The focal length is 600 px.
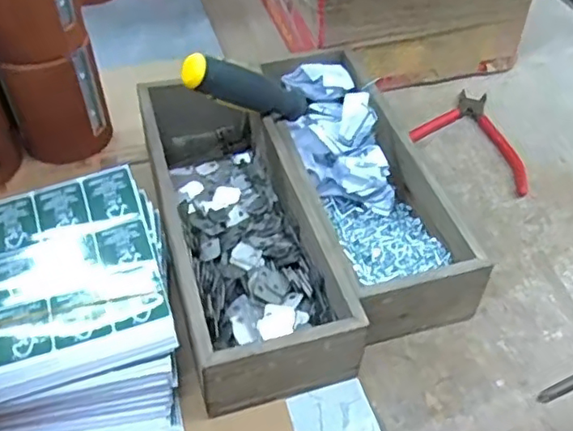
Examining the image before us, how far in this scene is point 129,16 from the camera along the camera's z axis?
73.8 centimetres

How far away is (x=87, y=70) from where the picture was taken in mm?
514

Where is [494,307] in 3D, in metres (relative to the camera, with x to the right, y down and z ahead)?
(0.155, 0.069, 0.451)

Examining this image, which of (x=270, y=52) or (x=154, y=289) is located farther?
(x=270, y=52)

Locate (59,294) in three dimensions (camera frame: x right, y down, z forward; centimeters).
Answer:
(-14.2, 4.9, 37.8)

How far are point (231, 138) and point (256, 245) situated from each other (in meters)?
0.158

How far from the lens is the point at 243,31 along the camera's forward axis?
0.745m

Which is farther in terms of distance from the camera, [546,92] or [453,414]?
[546,92]

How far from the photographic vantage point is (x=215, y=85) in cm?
44.5

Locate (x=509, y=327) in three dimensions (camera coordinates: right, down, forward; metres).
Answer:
(0.162, 0.081, 0.438)

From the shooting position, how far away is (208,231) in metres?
0.450

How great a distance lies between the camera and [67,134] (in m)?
0.531

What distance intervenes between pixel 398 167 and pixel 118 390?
0.926 feet

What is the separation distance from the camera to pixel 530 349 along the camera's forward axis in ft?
1.397

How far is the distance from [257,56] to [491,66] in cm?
26.6

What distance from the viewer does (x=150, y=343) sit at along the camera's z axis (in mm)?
353

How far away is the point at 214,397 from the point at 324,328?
0.248 ft

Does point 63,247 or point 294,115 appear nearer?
point 63,247

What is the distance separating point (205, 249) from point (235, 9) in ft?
1.436

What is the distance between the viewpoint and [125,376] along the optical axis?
35.2 cm

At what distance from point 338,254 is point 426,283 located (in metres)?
0.061

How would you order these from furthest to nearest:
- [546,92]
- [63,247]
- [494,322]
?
[546,92] > [494,322] > [63,247]

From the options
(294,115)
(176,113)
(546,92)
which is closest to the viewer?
(294,115)
